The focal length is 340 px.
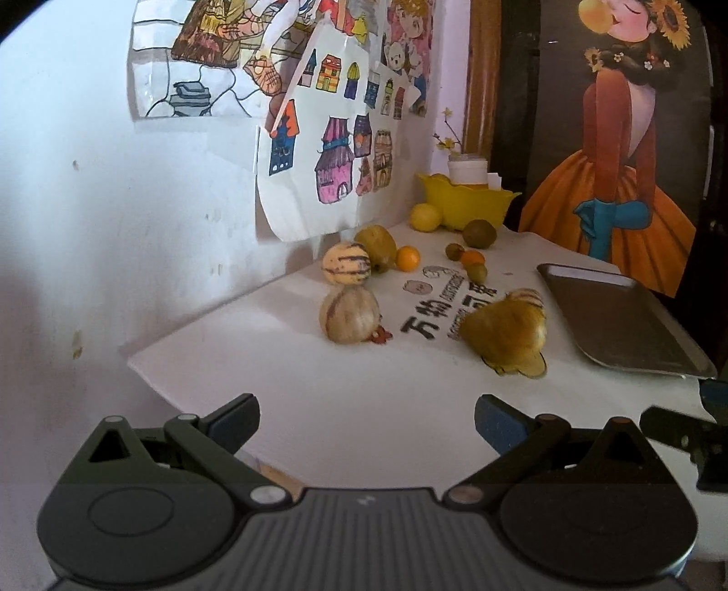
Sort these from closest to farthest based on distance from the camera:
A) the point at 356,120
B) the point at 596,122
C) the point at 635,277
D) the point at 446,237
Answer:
the point at 356,120
the point at 446,237
the point at 596,122
the point at 635,277

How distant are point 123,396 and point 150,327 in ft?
0.20

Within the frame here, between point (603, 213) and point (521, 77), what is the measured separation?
1.530 ft

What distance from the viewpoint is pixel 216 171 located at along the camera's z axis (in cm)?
24.8

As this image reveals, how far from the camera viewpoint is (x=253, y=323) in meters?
0.28

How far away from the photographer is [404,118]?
0.54 meters

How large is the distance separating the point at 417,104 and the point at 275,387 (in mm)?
613

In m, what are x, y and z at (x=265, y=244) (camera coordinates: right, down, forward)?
(-0.106, -0.074, 0.335)

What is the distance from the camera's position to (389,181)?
0.55 meters

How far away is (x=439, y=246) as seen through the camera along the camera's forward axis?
1.804ft

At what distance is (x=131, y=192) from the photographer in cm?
18.3

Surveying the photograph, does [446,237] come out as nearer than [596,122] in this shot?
Yes

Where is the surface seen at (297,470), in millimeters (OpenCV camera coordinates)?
(-36, 82, 161)

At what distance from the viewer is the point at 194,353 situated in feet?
0.75

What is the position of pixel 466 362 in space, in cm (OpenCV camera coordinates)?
(8.0, 3.8, 26.2)

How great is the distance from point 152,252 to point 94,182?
76mm

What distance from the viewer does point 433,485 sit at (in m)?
0.16

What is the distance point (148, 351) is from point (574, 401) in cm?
33.0

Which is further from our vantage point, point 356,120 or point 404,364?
point 356,120

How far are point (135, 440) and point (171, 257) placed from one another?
21.0 centimetres

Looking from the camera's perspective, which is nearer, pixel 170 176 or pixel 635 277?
pixel 170 176

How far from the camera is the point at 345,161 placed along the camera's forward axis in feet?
1.34

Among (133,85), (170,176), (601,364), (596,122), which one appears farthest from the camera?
(596,122)
